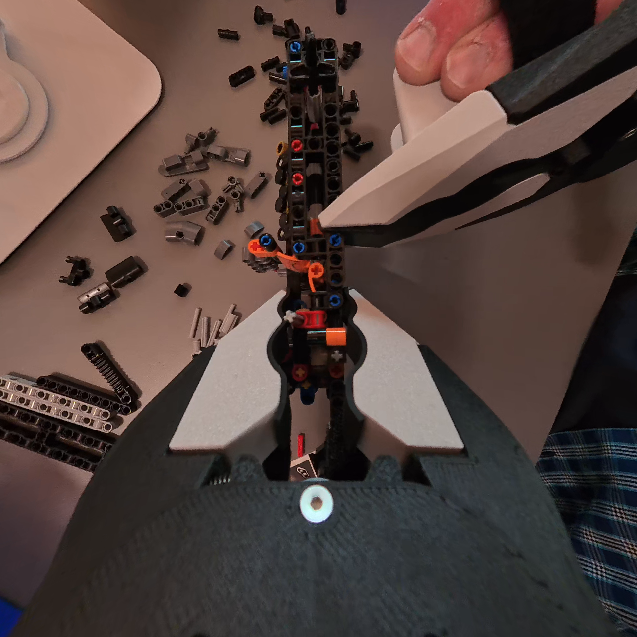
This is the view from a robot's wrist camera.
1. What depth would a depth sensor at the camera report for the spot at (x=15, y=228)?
It's 0.206 m away.
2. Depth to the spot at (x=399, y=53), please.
The camera is 0.093 m from the spot at (x=399, y=53).
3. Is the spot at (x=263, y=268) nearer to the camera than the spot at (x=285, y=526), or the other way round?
The closer one is the spot at (x=285, y=526).
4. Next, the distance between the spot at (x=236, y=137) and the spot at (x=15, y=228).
I get 0.185 m.
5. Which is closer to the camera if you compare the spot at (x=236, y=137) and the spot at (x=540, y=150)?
It's the spot at (x=540, y=150).
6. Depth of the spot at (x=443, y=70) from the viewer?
About 0.091 m.
